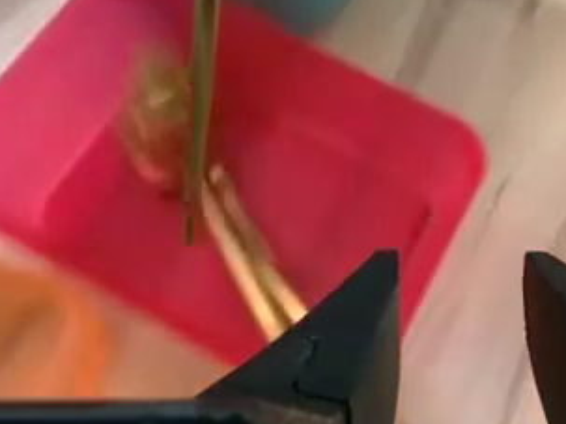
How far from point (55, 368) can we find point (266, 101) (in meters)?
0.153

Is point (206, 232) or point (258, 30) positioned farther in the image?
point (206, 232)

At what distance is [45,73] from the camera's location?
0.895 ft

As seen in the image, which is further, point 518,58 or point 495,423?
point 518,58

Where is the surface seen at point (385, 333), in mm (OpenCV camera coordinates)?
(13, 16, 78)

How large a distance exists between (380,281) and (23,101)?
223mm

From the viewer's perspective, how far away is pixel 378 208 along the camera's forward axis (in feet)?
0.978

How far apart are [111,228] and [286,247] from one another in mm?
81

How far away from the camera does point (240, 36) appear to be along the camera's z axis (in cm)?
27.7

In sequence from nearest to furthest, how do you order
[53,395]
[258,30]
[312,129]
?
[258,30] → [53,395] → [312,129]

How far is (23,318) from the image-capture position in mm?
297

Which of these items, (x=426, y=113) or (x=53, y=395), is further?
(x=53, y=395)

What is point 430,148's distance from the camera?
0.266 m

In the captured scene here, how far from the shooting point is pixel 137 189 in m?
0.309

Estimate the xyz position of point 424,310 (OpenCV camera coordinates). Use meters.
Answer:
(0.067, 0.047, 0.284)

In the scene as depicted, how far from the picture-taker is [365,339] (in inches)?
2.82

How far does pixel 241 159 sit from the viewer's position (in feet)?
1.018

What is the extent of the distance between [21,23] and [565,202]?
11.71 inches

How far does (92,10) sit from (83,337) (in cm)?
14.1

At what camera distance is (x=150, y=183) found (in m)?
0.308

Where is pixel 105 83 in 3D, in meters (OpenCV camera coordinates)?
(-0.082, -0.061, 0.304)

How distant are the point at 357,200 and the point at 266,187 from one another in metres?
0.045

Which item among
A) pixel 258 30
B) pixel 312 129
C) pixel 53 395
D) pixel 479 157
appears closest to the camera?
pixel 479 157
